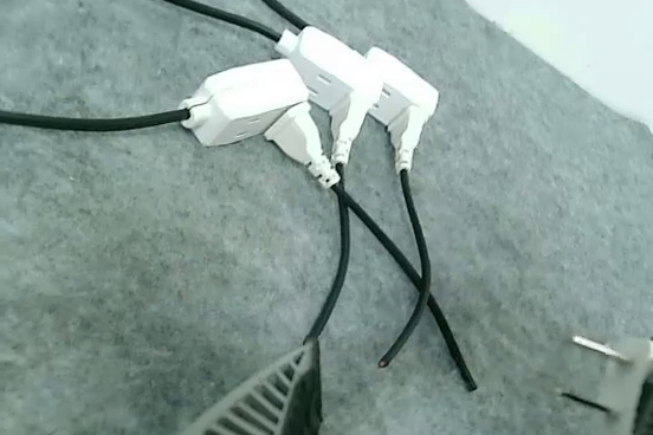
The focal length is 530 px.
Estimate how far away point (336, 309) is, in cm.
23.7
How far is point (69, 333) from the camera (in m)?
0.165
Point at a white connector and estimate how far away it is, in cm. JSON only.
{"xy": [408, 101], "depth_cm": 30.0}
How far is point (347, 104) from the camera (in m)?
0.274
